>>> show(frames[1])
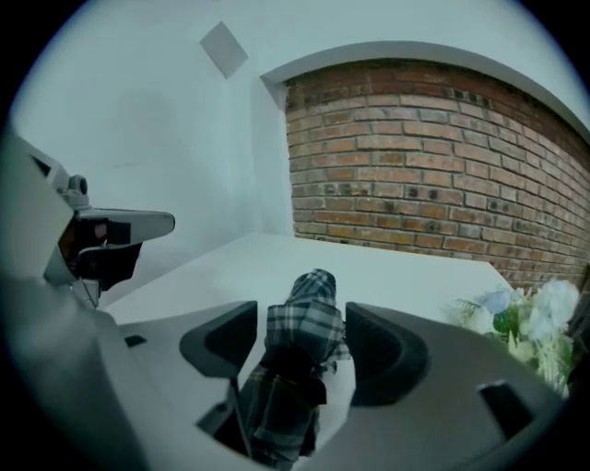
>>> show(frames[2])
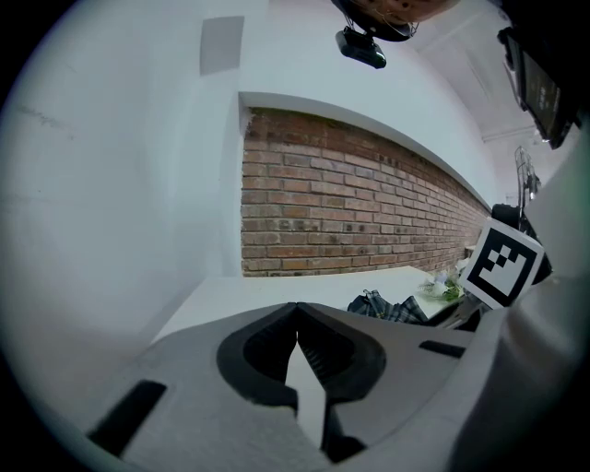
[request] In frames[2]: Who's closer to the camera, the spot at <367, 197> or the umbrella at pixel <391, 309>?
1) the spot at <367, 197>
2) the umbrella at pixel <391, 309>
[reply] 2
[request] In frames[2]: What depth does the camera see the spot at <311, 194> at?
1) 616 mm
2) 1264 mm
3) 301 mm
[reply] 1
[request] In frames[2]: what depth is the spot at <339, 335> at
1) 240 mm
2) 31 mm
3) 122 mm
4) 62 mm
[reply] 4
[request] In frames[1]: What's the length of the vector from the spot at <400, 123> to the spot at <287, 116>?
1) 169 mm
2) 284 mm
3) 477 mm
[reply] 3
